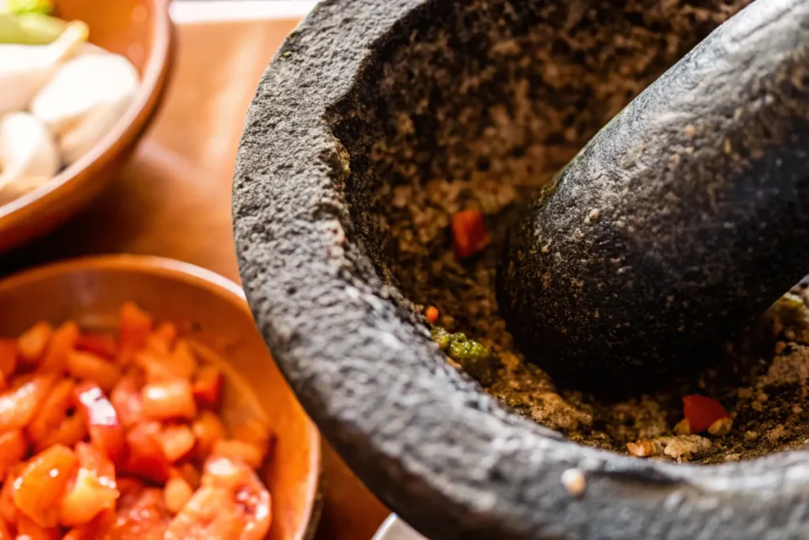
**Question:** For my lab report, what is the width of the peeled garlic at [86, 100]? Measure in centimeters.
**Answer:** 2.0 centimeters

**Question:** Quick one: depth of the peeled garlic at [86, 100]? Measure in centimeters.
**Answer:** 28.6 centimeters

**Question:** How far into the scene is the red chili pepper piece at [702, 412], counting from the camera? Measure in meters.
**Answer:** 0.218 meters

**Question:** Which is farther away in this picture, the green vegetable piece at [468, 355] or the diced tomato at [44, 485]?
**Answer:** the diced tomato

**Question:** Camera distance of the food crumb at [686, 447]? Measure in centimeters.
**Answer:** 21.0 centimeters

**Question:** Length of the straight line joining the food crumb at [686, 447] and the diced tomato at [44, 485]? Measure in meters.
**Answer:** 0.133 meters

